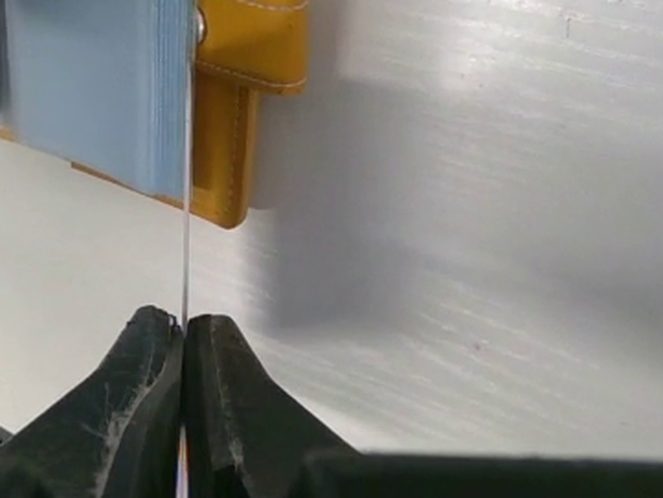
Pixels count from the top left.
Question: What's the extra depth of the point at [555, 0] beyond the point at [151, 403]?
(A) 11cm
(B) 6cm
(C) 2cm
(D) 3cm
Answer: B

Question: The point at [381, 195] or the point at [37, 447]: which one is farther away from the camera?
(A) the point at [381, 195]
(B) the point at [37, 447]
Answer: A

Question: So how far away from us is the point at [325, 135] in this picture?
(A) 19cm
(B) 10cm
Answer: A

